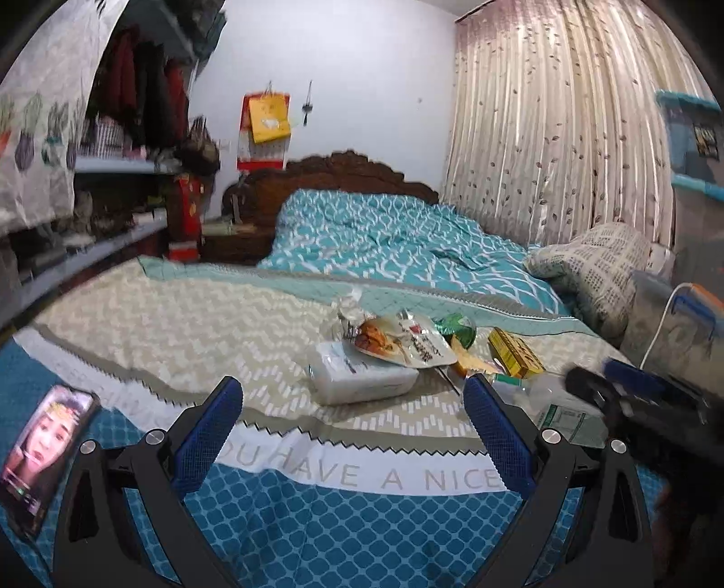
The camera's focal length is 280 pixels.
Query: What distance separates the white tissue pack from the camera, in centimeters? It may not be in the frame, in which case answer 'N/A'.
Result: 23
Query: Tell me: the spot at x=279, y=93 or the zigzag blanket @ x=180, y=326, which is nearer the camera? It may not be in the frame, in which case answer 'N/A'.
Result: zigzag blanket @ x=180, y=326
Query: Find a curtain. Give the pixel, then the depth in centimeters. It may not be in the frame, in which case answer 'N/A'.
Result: x=565, y=135, 103 centimeters
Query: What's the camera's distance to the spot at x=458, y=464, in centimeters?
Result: 18
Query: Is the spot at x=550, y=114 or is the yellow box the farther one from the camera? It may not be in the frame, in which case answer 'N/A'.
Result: spot at x=550, y=114
